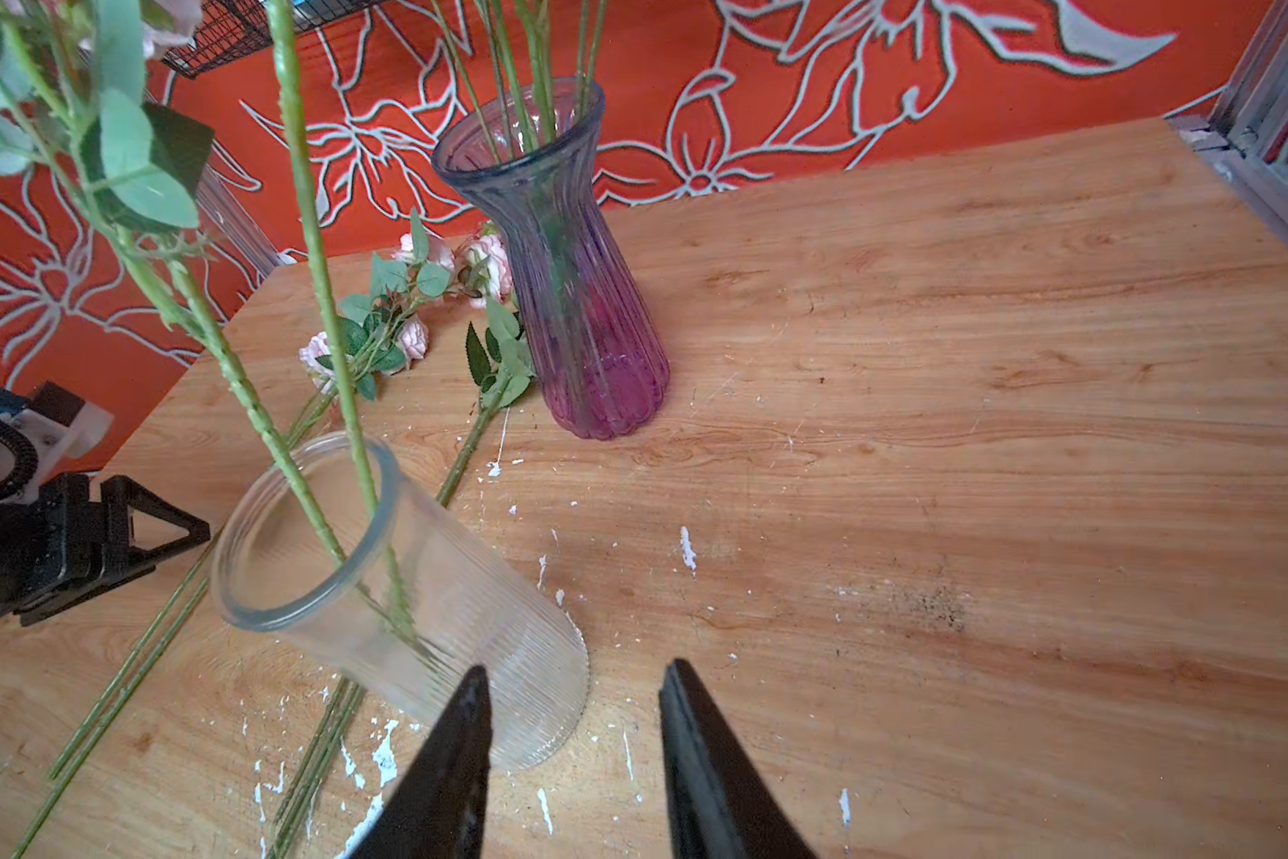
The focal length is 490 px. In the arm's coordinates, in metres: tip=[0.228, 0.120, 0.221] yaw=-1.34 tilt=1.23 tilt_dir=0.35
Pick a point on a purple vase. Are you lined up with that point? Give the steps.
Purple vase: at (578, 315)
Where the gripper would land if lowered vertically: (712, 804)
Error right in the image ≈ -0.029 m
Error up in the image ≈ 0.234 m
Image right, in the arm's axes = (cos(yaw), sin(yaw)) = (cos(-1.34), sin(-1.34)) = (0.229, -0.973)
Image up, in the arm's axes = (-sin(yaw), cos(yaw)) = (0.973, 0.229)
Move = error right × image right + error up × image up = -0.029 × (0.229, -0.973) + 0.234 × (0.973, 0.229) = (0.221, 0.082) m
Target = tip + move = (0.228, 0.120) + (0.221, 0.082) = (0.449, 0.202) m
Length of the move = √(0.221² + 0.082²) = 0.236 m
Lined up (within 0.02 m)? 0.236 ≥ 0.02, so no
